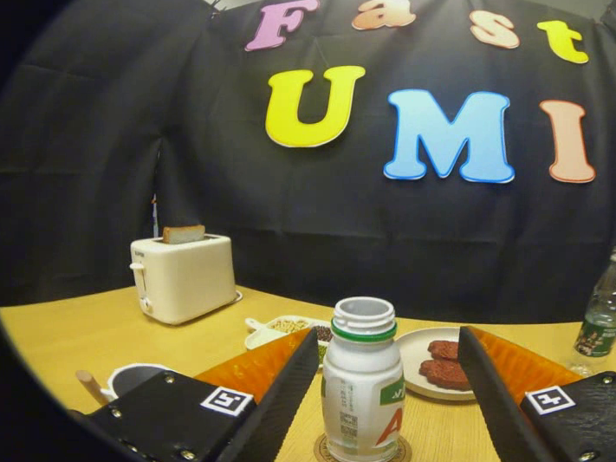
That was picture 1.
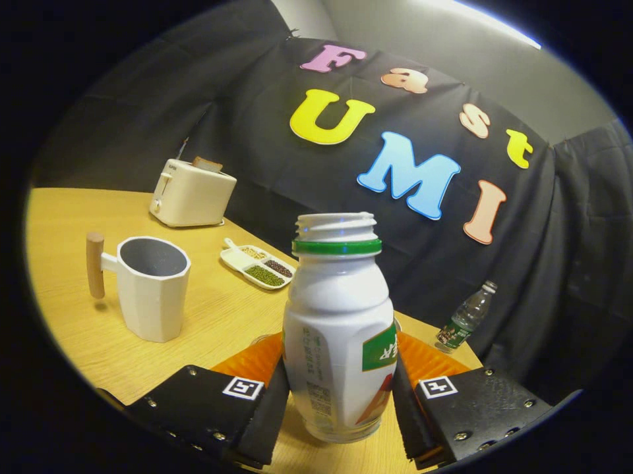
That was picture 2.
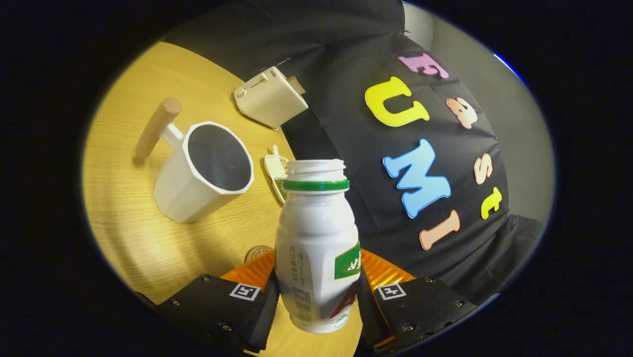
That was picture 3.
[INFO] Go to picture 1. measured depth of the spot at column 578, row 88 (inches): 16
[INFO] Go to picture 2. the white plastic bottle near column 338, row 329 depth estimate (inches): 3
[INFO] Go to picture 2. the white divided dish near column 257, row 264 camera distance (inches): 18
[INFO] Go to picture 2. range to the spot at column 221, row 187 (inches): 22
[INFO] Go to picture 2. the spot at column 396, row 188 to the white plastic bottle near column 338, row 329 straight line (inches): 28
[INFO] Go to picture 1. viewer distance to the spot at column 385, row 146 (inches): 26
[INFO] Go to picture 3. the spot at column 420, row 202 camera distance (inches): 25
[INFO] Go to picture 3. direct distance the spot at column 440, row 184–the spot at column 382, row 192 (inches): 12
